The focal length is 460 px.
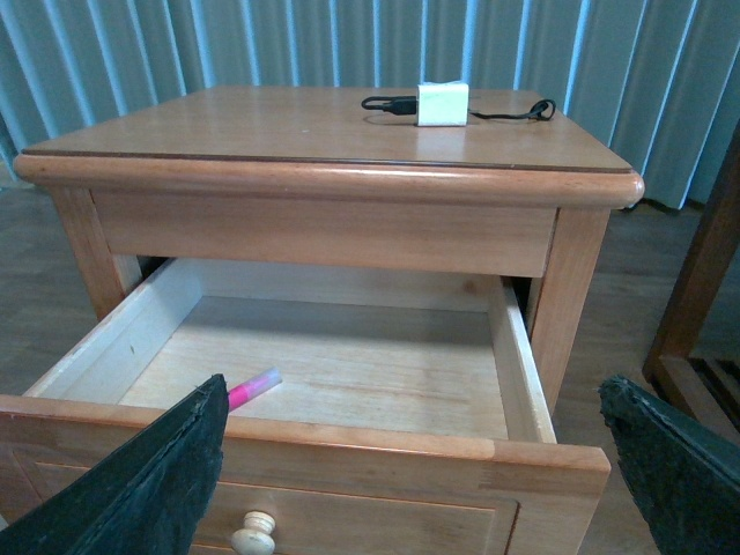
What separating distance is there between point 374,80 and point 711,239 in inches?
46.49

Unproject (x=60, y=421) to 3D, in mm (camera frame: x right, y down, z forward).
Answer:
(-173, 77, 255)

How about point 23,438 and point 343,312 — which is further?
point 343,312

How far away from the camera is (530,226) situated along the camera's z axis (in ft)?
1.160

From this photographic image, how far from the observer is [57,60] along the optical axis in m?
1.642

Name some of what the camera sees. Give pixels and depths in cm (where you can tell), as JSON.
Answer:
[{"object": "white charger", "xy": [442, 103], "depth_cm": 43.7}, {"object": "black cable", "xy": [389, 105]}, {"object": "small round knob", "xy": [254, 533], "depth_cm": 26.4}, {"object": "pink marker", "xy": [252, 391], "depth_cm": 40.9}, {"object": "open drawer", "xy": [346, 446], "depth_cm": 23.7}]

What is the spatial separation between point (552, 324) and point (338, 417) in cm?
20.1

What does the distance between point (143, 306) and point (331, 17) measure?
137.8cm

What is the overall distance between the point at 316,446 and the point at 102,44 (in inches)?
73.46

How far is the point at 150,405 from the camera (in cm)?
40.3

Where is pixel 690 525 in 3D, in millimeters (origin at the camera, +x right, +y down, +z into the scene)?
(54, 41, 77)

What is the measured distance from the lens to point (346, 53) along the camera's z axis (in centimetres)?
154.7

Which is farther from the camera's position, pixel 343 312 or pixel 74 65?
pixel 74 65

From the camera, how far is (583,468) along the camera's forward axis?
0.745ft

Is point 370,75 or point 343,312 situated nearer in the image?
point 343,312

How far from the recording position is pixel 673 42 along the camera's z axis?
137.0cm

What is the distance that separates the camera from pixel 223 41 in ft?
5.080

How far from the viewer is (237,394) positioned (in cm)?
40.2
